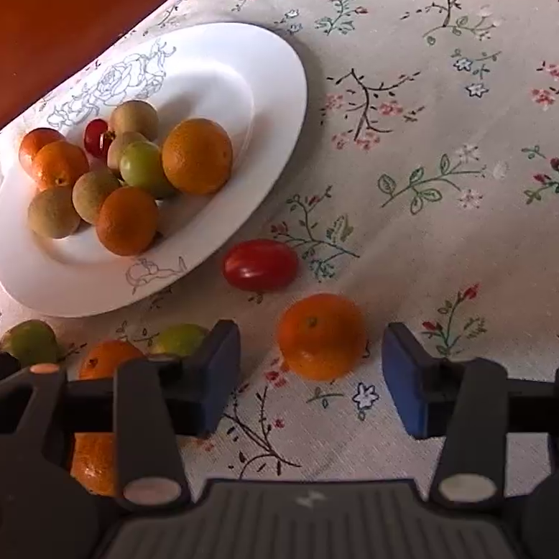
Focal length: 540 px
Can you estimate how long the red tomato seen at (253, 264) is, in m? Roughly 0.030 m.
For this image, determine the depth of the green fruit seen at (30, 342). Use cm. It's roughly 20.9 cm from the lens.
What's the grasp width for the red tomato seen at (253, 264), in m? Around 0.020 m, I'd say.
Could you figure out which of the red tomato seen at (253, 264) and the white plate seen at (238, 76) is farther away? I'd go with the white plate.
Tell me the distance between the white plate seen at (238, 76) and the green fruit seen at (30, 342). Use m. That's roughly 0.177 m.
